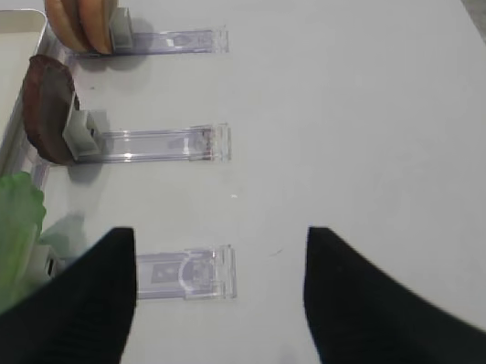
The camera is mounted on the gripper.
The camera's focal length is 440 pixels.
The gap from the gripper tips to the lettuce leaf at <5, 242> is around 206 mm.
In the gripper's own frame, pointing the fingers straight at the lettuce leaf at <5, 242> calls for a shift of 132 mm left and 79 mm down.
